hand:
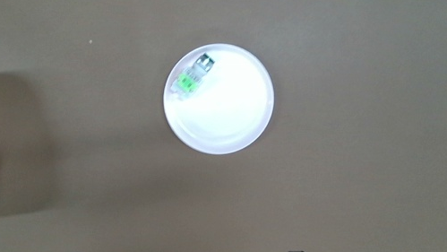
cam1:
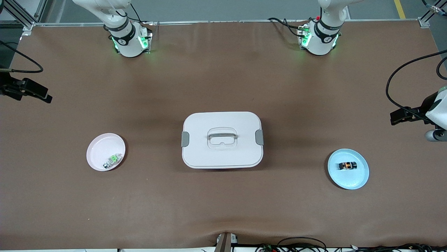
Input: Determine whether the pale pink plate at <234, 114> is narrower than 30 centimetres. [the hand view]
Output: yes
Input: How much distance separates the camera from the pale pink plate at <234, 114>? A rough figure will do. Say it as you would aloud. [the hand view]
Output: sixty centimetres
